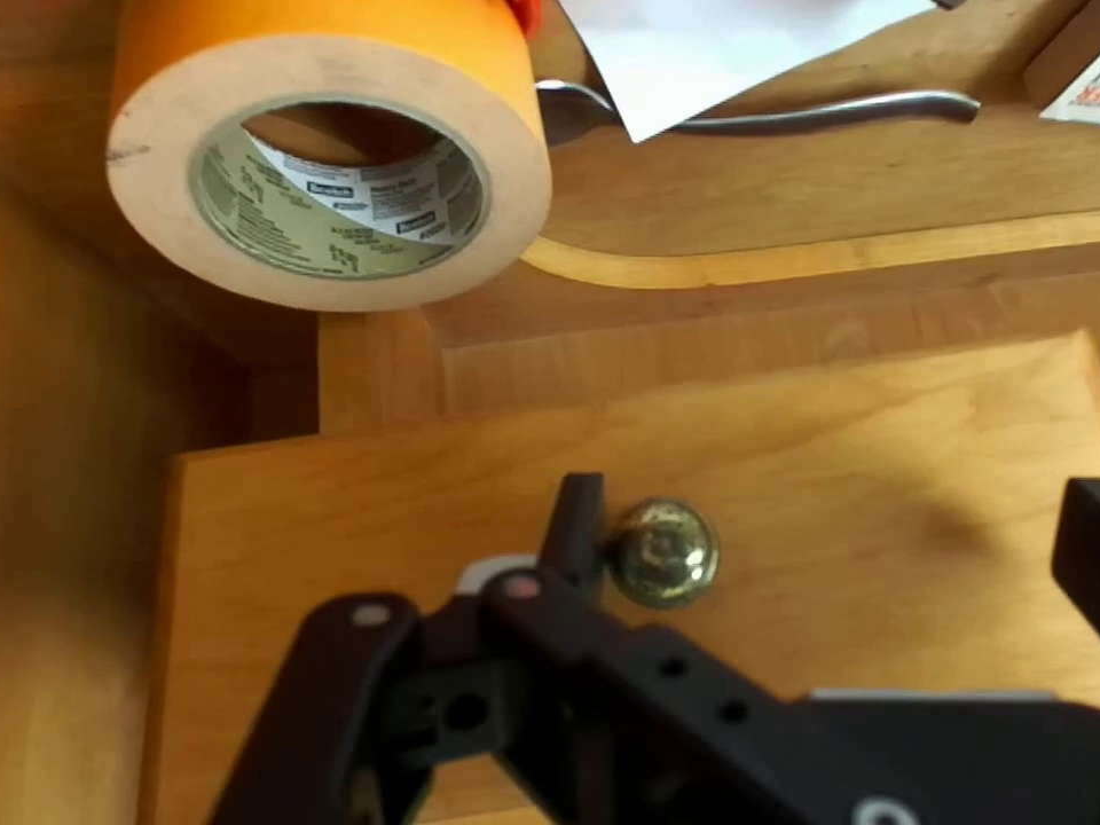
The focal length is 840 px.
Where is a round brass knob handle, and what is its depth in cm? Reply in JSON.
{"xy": [665, 554], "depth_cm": 16.8}
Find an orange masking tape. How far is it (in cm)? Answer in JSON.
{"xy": [321, 62], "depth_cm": 19.9}
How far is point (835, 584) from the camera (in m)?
0.177
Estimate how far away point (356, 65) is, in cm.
20.2
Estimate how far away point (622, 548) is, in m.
0.170
